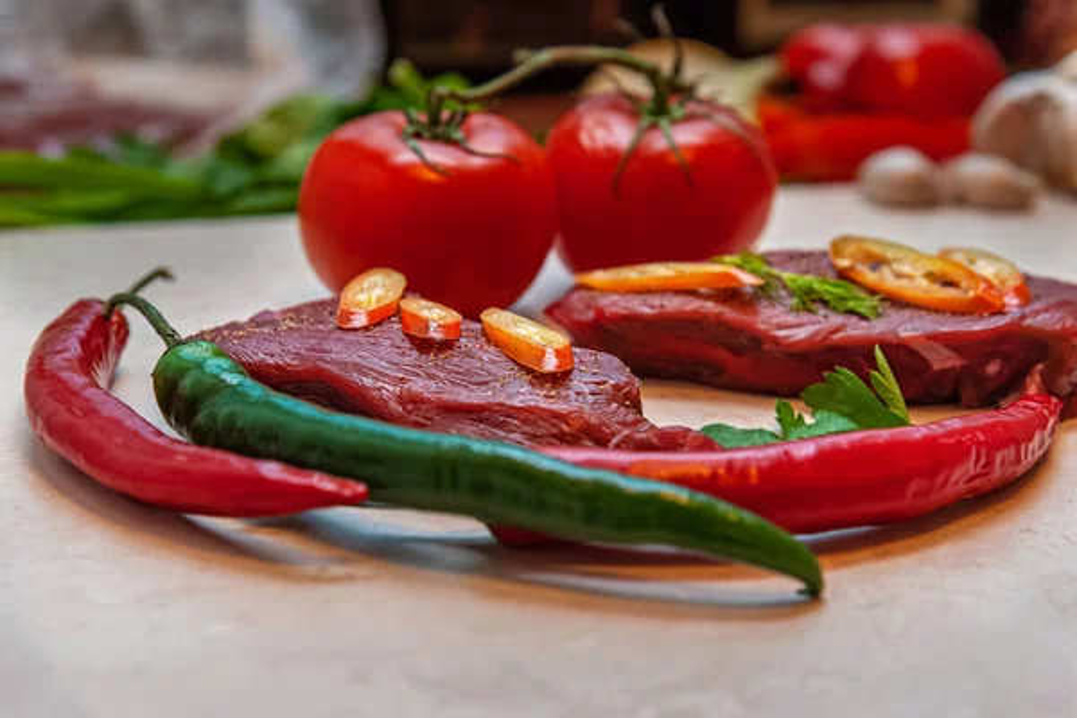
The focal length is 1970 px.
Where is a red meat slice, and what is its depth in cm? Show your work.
Position in the image: (447, 383)
Endpoints: (200, 336), (713, 444)
Size in the image = sqrt((713 - 200)^2 + (444 - 336)^2) = 524 px
Physical size: about 12.4 cm
Distance from the camera = focal length * physical size / size in the image = 1970 * 12.4 / 524 = 46.6 cm
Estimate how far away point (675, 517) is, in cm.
40.2
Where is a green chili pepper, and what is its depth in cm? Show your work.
Position in the image: (451, 467)
Endpoints: (106, 306), (817, 569)
Size in the image = sqrt((817 - 106)^2 + (569 - 306)^2) = 758 px
Physical size: about 15.8 cm
Distance from the camera = focal length * physical size / size in the image = 1970 * 15.8 / 758 = 41.1 cm
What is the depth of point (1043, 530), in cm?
44.4
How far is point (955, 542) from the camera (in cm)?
43.5
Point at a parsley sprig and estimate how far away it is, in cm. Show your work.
Position in the image: (828, 410)
Endpoints: (715, 440), (900, 390)
Size in the image = sqrt((900 - 715)^2 + (440 - 390)^2) = 192 px
Physical size: about 4.6 cm
Distance from the camera = focal length * physical size / size in the image = 1970 * 4.6 / 192 = 47.2 cm
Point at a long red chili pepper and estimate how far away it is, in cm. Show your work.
Position in the image: (851, 471)
Endpoints: (507, 535), (1045, 449)
Size in the image = sqrt((1045 - 507)^2 + (535 - 449)^2) = 545 px
Physical size: about 12.0 cm
Distance from the camera = focal length * physical size / size in the image = 1970 * 12.0 / 545 = 43.4 cm
